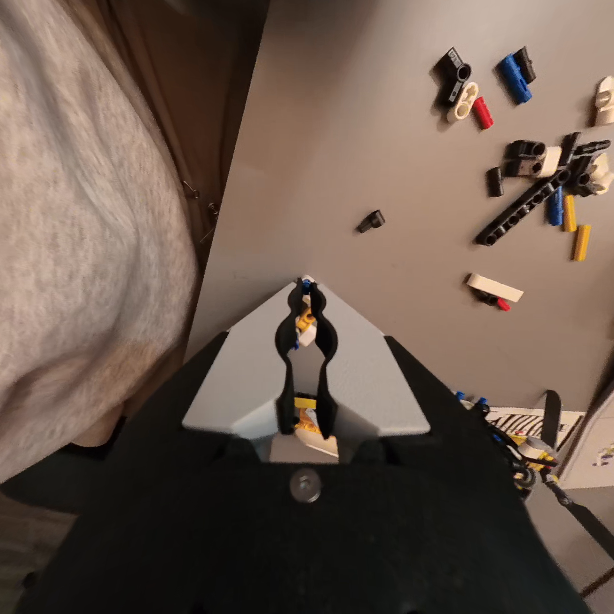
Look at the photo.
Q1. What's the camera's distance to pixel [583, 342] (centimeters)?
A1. 19.9

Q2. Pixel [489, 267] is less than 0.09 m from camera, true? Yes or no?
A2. No.

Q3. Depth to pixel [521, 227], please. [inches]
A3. 6.4

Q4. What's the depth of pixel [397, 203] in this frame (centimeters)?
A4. 15.2

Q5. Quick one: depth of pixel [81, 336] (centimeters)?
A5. 11.7

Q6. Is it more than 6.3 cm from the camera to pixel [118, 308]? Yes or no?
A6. Yes.

